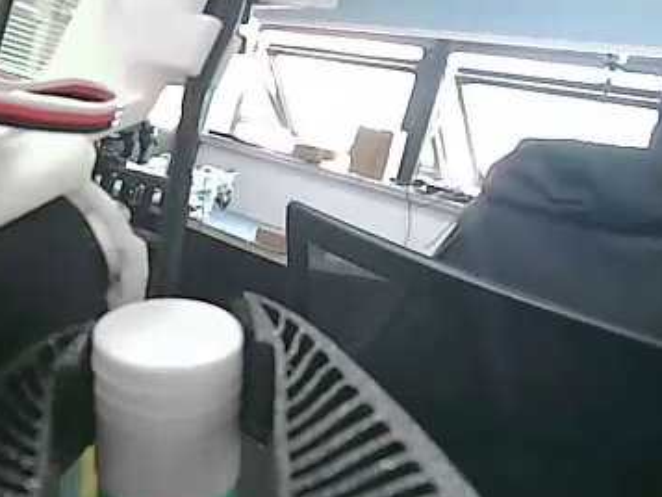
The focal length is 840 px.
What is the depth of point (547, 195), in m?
0.886
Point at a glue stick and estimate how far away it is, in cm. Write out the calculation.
Location: (167, 492)
Edge pixels: (97, 468), (240, 468)
Apparent span = 240 - 97 = 143 px
Real span ≈ 2.1 cm
Distance = focal length · real span / apparent span = 840 · 2.1 / 143 = 12.3 cm
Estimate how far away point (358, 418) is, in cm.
10.2
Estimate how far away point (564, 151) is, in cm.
90.4
